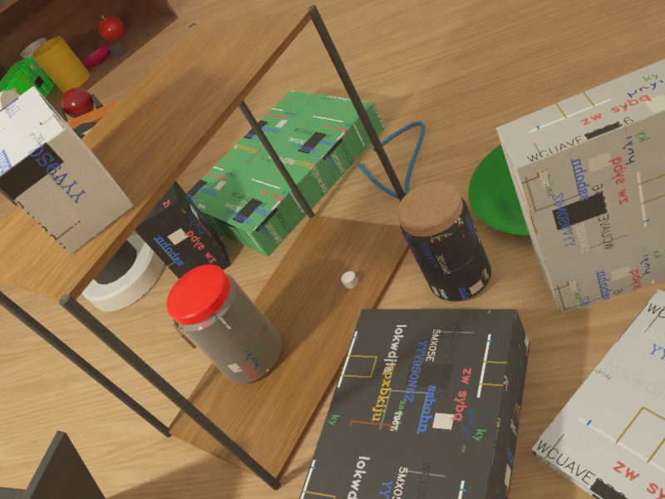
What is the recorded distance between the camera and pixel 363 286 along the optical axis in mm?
759

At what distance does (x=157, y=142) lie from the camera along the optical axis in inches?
21.14

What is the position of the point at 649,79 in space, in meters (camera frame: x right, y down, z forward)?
(0.252, -0.135, 0.506)

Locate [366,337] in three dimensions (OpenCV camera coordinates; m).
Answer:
(0.034, 0.087, 0.634)

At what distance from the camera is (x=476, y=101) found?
922mm

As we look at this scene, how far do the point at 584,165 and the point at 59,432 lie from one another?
49.7 centimetres

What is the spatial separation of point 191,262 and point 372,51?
534mm

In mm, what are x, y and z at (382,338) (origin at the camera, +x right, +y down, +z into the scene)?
(49, 88, 625)

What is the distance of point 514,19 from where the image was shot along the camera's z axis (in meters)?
1.024

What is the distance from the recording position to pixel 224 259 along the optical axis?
89.6cm

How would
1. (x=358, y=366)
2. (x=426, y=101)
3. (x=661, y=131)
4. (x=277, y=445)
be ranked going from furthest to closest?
(x=426, y=101) → (x=277, y=445) → (x=358, y=366) → (x=661, y=131)

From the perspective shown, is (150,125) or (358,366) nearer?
(150,125)

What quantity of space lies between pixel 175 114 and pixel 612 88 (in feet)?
1.207

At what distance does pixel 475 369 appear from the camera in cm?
55.9

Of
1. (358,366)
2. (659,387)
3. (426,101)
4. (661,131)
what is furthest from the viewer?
(426,101)

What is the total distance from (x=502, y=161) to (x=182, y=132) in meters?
0.431

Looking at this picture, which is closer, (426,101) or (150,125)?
(150,125)

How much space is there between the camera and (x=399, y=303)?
72.7 centimetres

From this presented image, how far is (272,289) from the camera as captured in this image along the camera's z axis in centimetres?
82.4

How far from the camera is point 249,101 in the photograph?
122.7cm

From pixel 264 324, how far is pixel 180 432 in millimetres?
158

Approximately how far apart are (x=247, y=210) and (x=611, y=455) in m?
0.557

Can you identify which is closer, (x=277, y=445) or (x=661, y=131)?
(x=661, y=131)
